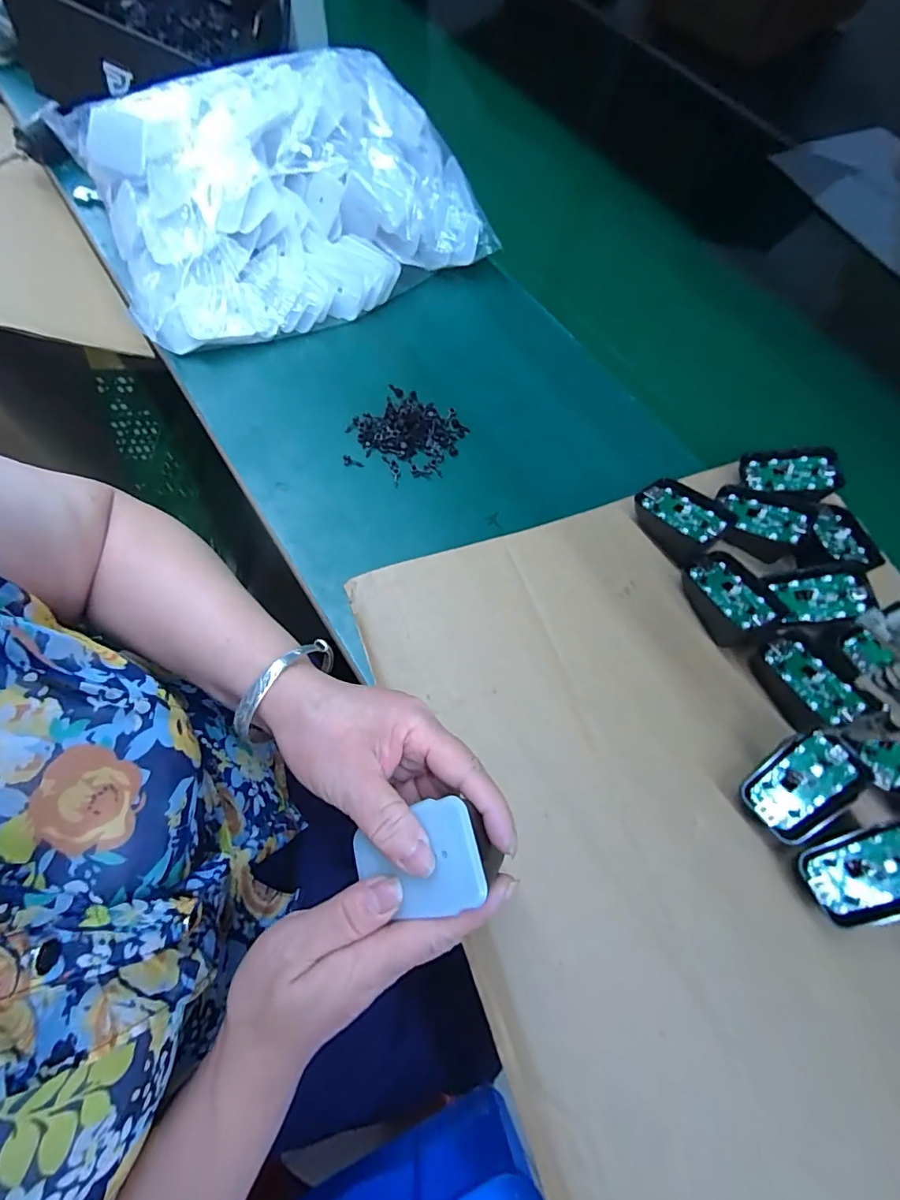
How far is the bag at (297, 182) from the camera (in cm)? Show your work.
Endpoints: (41, 113), (496, 248)
Real size ~ 46.2 cm
Size in pixels = sqrt((496 - 41)**2 + (248 - 113)**2) = 475 px
Focal length ~ 490 px
Depth = focal length * real size / size in pixels = 490 * 46.2 / 475 = 47.7 cm
